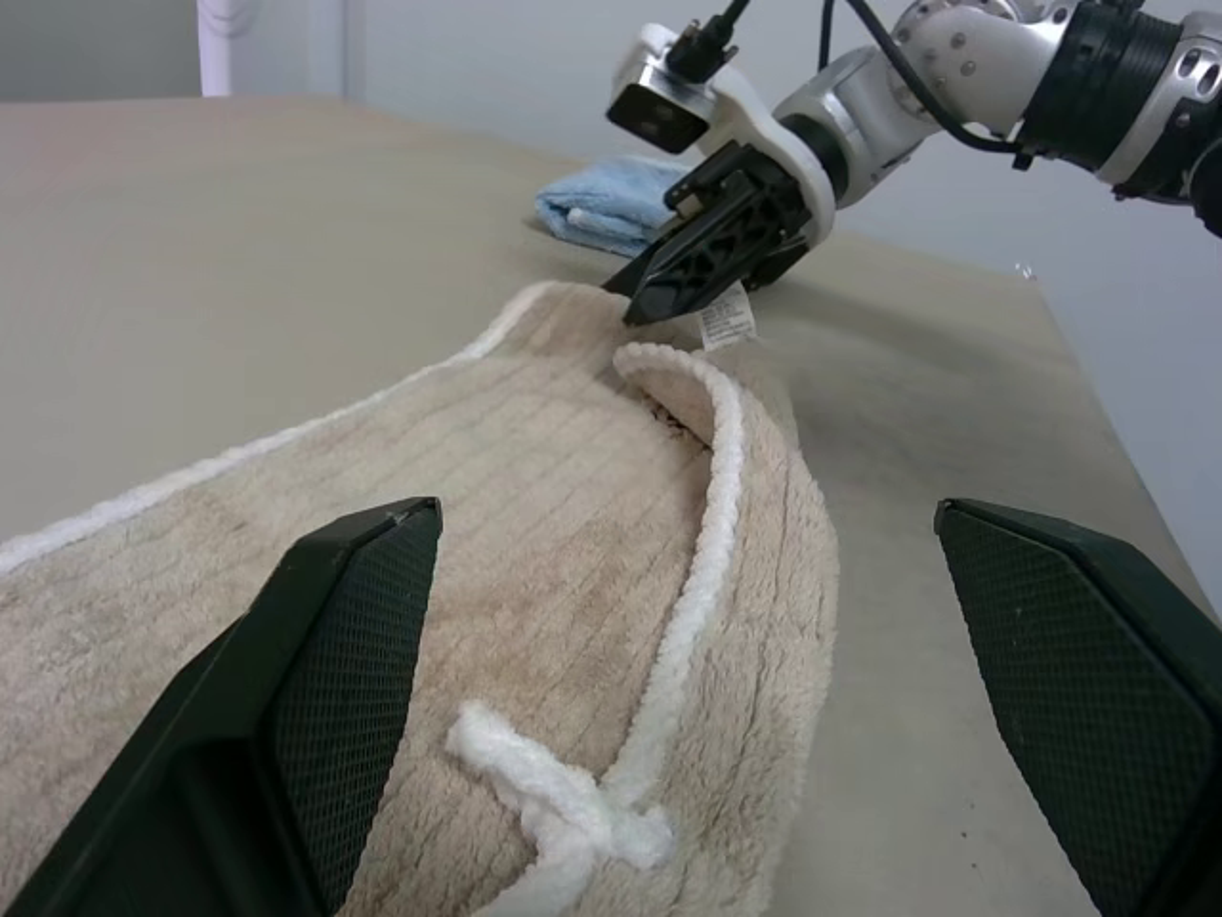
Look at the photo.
The move from the beige towel at x=625, y=669 to the light-blue towel at x=608, y=209 in camera left/right, up/down and forward/back is 0.7 cm left, 21.6 cm up and 31.1 cm forward.
In this shot, the vertical image direction of the beige towel at x=625, y=669 with respect to the white label at x=728, y=323 is down.
Pushing the white label at x=728, y=323 to the beige towel at x=625, y=669 moves it, in depth from the camera, closer
